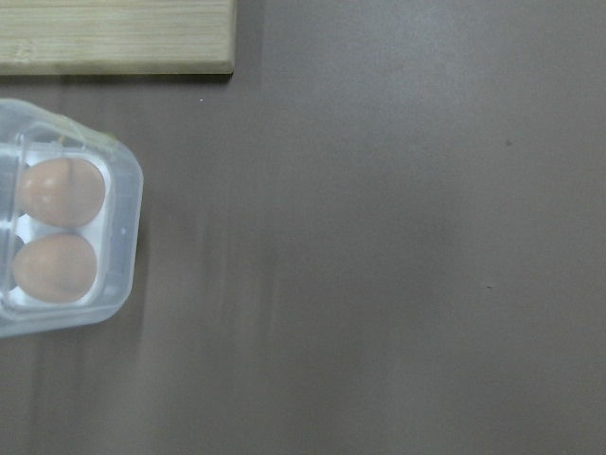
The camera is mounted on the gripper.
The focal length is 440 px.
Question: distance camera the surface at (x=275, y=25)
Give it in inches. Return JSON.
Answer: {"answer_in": 12.2}

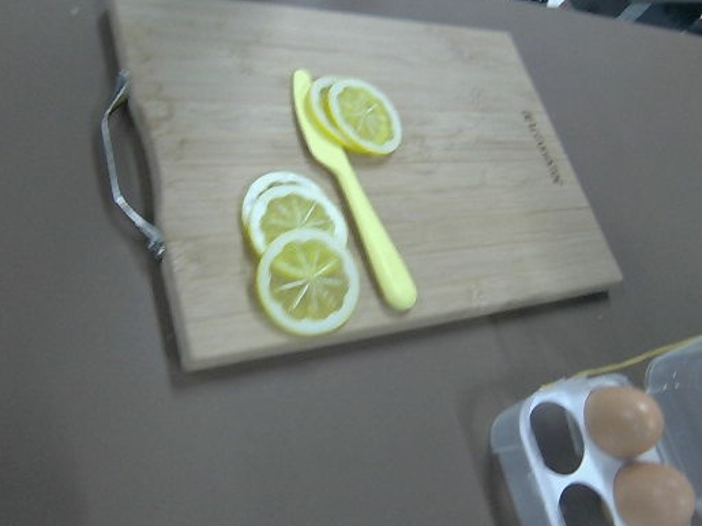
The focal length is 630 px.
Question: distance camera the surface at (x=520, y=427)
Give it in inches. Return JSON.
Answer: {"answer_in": 13.9}

